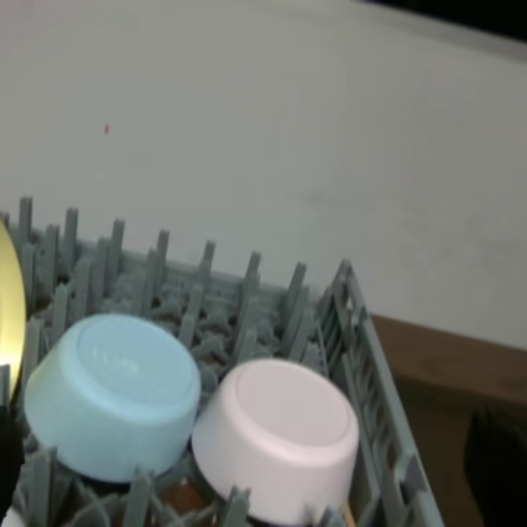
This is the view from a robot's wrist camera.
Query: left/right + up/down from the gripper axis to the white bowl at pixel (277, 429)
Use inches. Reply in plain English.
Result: The alignment correction needed for the white bowl at pixel (277, 429) in gripper coordinates is 1.0 in right and 5.9 in down.
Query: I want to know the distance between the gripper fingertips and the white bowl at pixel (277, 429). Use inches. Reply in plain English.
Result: Measured at the fingertips, my distance to the white bowl at pixel (277, 429) is 8.3 in.
